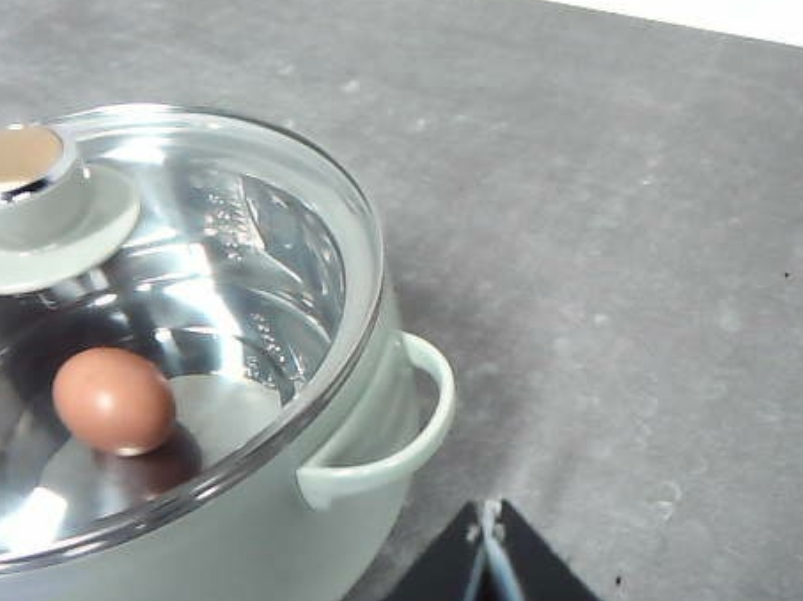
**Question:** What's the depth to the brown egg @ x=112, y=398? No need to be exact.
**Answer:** 0.34 m.

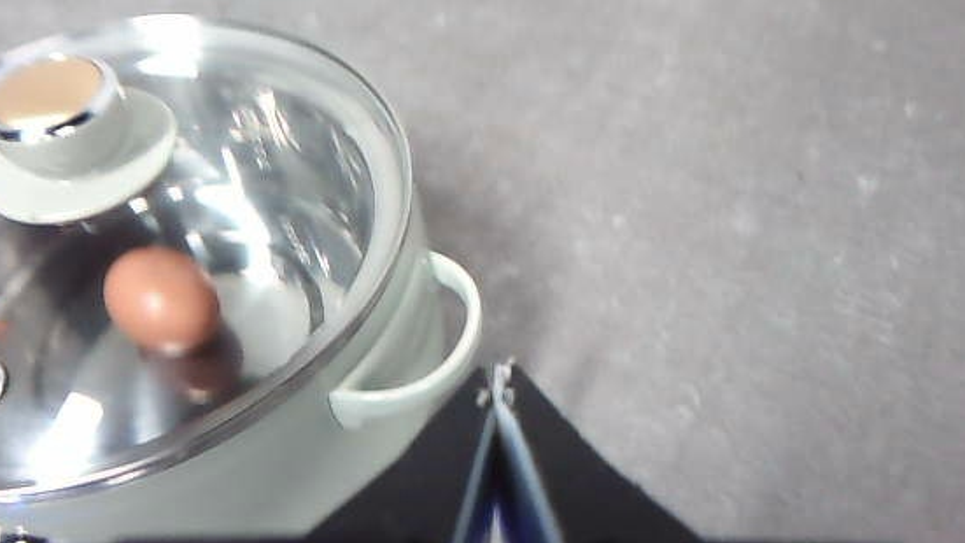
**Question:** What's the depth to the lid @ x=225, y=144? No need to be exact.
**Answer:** 0.40 m.

